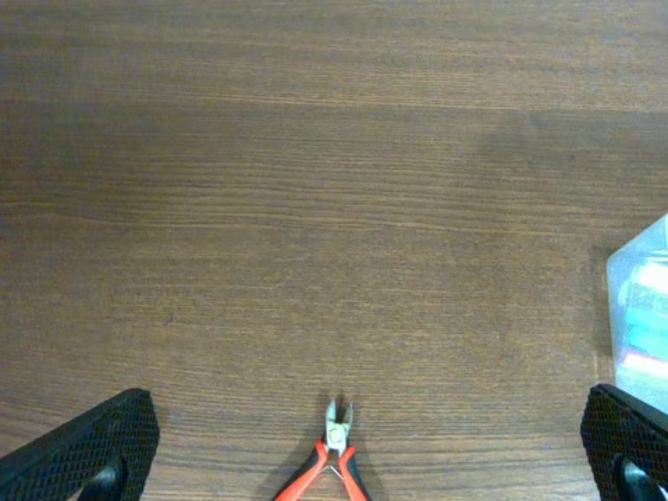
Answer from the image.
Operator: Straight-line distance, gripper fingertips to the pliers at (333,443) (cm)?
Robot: 20.2 cm
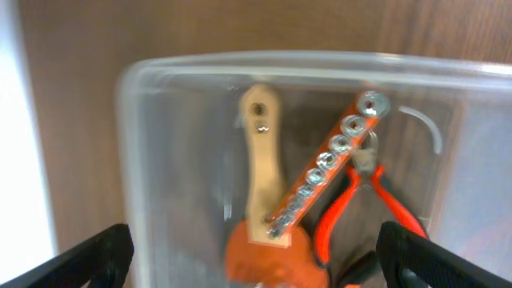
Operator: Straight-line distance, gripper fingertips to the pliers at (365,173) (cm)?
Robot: 12.1 cm
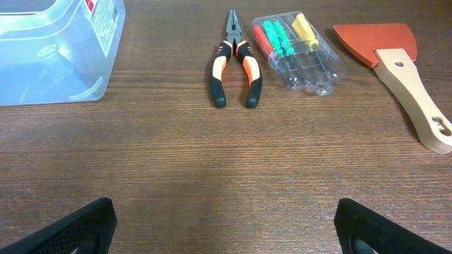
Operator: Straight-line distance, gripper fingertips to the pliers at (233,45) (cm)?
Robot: 22.9 cm
